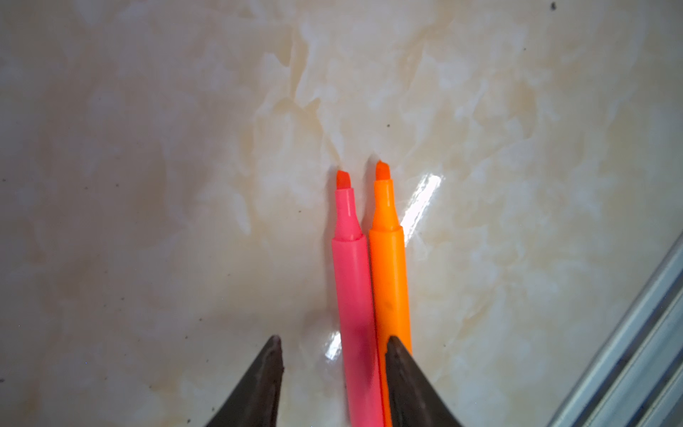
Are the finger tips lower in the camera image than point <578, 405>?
No.
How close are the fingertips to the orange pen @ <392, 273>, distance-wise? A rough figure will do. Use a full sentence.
The Euclidean distance from the gripper fingertips to the orange pen @ <392, 273> is 38 mm.
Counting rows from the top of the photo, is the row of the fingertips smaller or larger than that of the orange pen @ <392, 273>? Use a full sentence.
The row number is larger for the fingertips.
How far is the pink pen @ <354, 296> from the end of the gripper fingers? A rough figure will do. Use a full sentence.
The gap between the jaw tips and the pink pen @ <354, 296> is about 22 mm.
